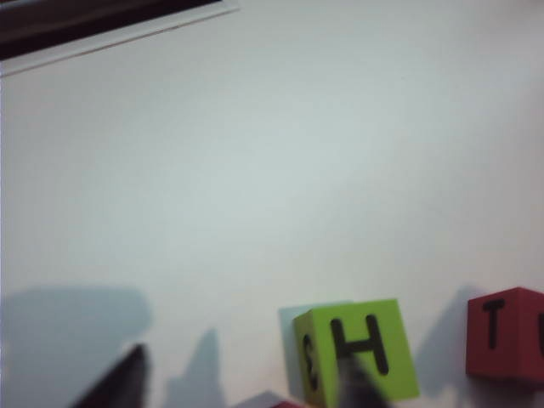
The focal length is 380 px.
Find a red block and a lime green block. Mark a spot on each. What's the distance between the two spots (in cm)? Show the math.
Red block: pixel (505, 327), depth ≈ 23.0 cm
Lime green block: pixel (371, 327), depth ≈ 20.3 cm
Offset in the image plane ≈ 8.6 cm
Depth offset = 23.0 − 20.3 = 2.7 cm
Distance = √(offset in the image plane² + depth offset²) = √(8.6² + 2.7²) = 9.0 cm
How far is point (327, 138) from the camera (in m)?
0.306
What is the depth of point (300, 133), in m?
0.303
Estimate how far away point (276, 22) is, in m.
0.343
